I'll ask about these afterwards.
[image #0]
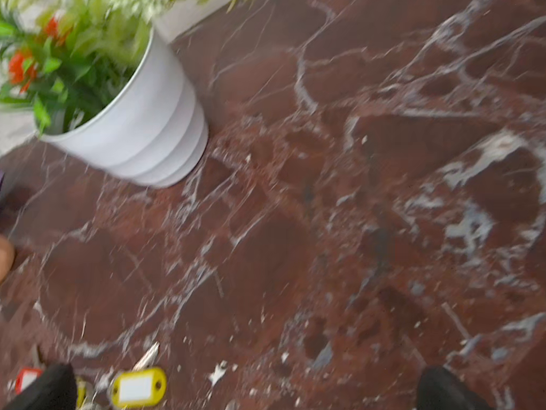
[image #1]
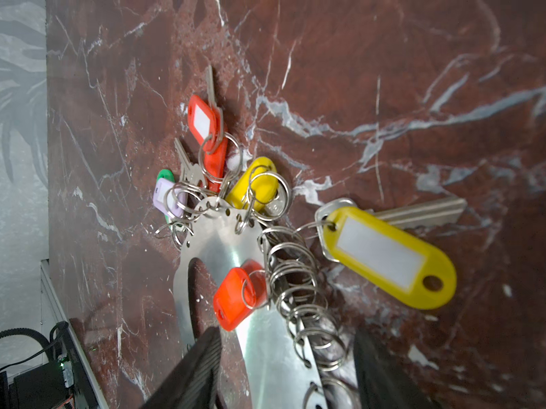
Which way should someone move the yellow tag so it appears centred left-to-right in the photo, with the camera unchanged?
left
